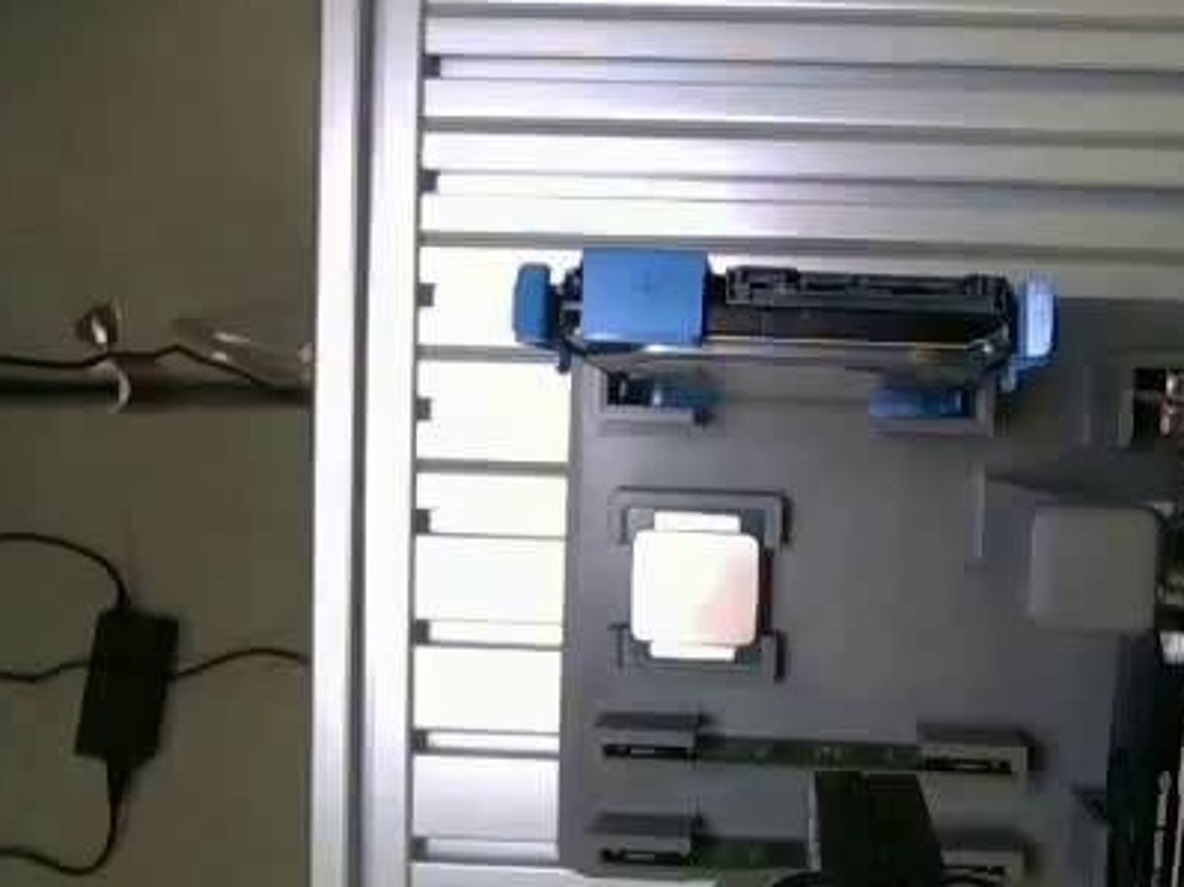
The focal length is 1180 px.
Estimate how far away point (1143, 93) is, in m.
0.40
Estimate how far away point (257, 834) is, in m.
1.27
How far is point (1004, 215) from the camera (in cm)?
40.5
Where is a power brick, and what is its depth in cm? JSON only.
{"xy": [123, 674], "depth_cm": 125.8}
